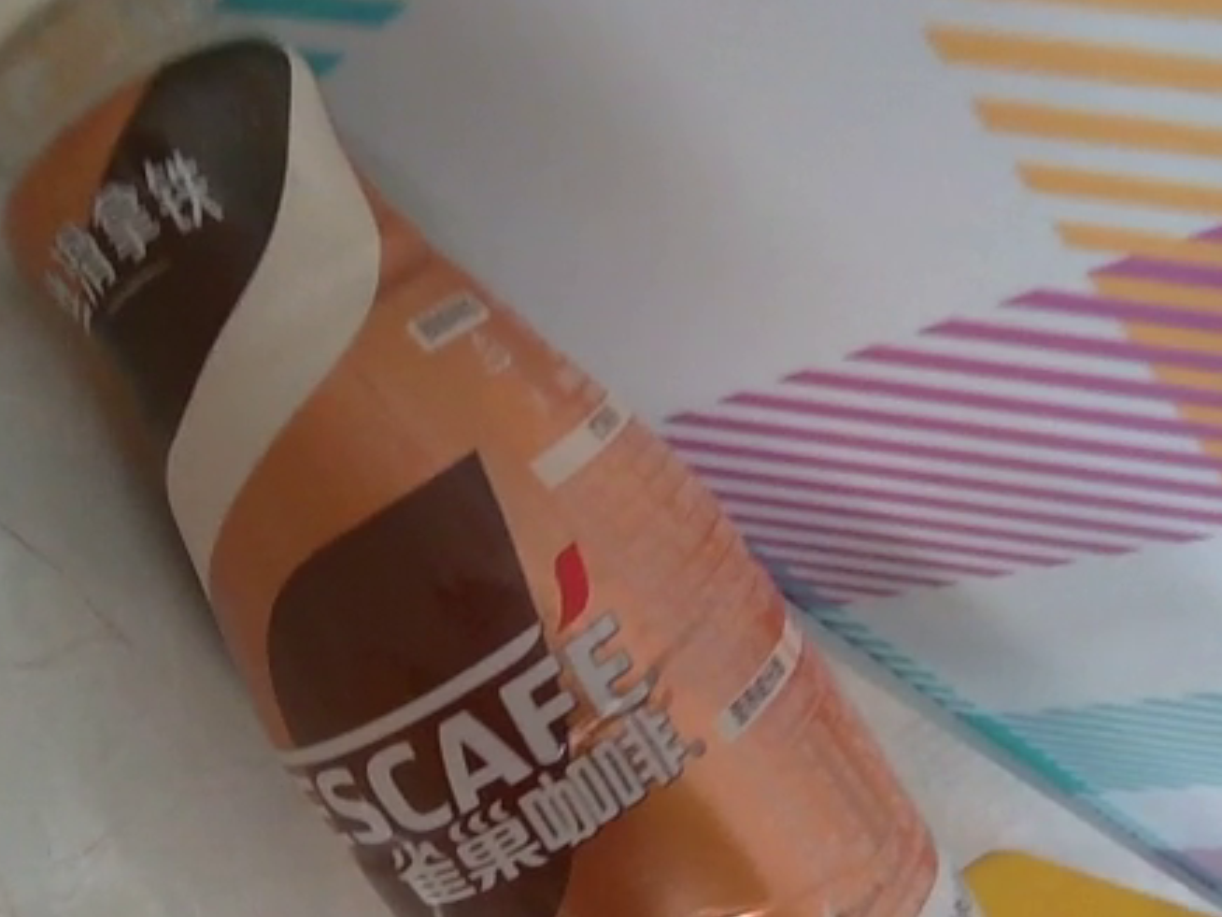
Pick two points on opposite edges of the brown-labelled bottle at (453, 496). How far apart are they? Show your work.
Real size ≈ 4.9 cm
Edge pixels: (234, 655), (602, 389)
Apparent size = sqrt((602 - 234)^2 + (655 - 389)^2) = 454 px
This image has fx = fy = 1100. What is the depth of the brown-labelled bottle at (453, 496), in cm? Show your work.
Distance from the camera = focal length * real size / apparent size = 1100 * 4.9 / 454 = 11.9 cm
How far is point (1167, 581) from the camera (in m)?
0.230
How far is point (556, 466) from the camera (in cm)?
10.8
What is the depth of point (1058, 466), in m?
0.197
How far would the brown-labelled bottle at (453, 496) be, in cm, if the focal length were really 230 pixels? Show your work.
Distance from the camera = focal length * real size / apparent size = 230 * 4.9 / 454 = 2.5 cm
